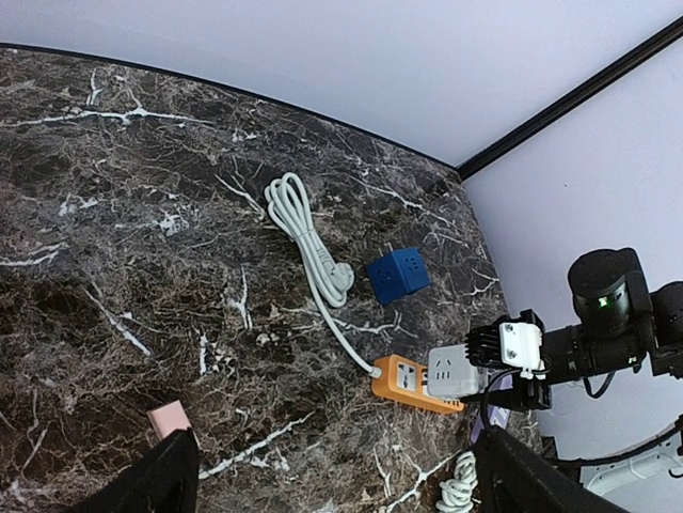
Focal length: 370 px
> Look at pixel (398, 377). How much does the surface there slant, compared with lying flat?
around 2°
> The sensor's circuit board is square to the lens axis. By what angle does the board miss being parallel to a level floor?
around 47°
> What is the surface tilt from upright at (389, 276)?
around 2°
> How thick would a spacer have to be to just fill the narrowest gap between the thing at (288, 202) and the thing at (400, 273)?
around 6.4 centimeters
